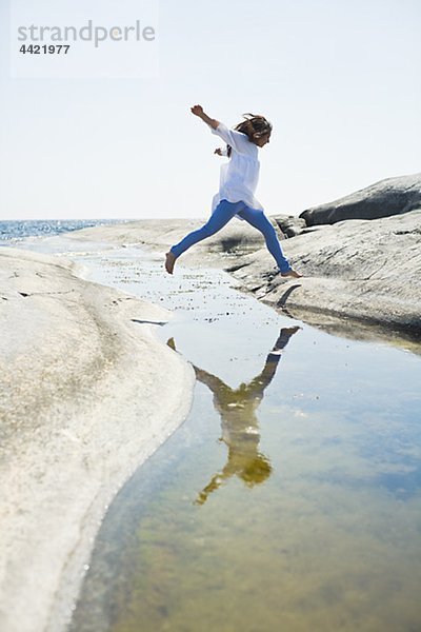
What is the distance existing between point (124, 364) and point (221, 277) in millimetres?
7131

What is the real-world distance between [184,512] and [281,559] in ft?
1.55

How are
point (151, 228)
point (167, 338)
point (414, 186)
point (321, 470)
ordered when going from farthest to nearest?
point (151, 228), point (414, 186), point (167, 338), point (321, 470)

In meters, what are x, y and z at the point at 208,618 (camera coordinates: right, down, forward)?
(0.00, 0.91, 1.79)

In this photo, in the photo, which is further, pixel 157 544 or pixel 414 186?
pixel 414 186

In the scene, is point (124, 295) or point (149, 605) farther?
point (124, 295)

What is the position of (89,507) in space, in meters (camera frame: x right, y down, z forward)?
(-0.47, 0.75, 2.34)

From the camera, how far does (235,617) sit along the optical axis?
5.91ft

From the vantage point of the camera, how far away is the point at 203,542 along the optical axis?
2.18 metres

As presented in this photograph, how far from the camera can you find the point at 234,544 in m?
2.19

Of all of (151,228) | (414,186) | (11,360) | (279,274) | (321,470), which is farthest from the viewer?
(151,228)

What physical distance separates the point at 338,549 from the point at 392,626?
0.41 meters

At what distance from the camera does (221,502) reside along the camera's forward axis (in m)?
2.48

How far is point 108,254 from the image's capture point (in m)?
17.4

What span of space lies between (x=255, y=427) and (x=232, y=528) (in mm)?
1117

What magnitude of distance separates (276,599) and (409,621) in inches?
15.9

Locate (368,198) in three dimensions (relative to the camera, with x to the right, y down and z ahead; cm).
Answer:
(463, -343, 1739)

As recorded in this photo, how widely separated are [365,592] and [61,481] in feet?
4.08

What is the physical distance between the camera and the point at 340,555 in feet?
6.98

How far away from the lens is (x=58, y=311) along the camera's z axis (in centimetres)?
507

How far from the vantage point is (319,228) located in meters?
13.0

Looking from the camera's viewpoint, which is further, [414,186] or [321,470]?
[414,186]

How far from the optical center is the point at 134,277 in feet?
35.7
